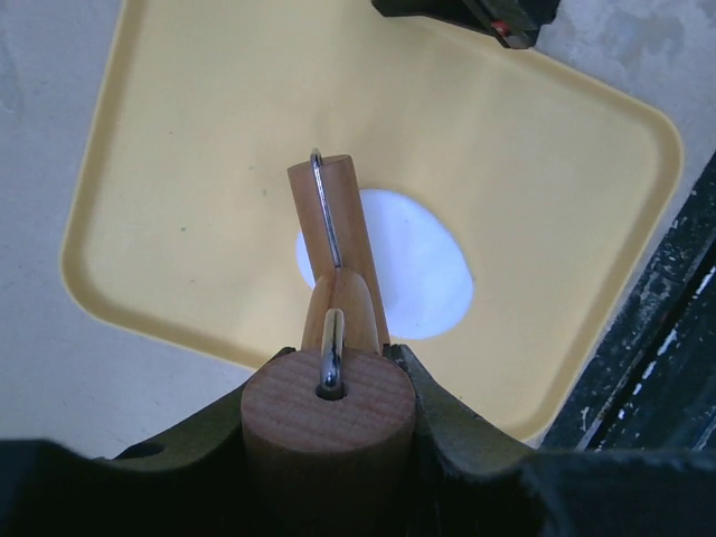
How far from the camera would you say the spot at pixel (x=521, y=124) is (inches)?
about 10.5 inches
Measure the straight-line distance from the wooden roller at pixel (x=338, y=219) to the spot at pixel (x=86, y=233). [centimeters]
about 15.6 centimeters
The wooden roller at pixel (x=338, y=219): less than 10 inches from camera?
yes
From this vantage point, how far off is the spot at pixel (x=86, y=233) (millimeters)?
about 271 millimeters
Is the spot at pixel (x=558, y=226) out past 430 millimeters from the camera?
no
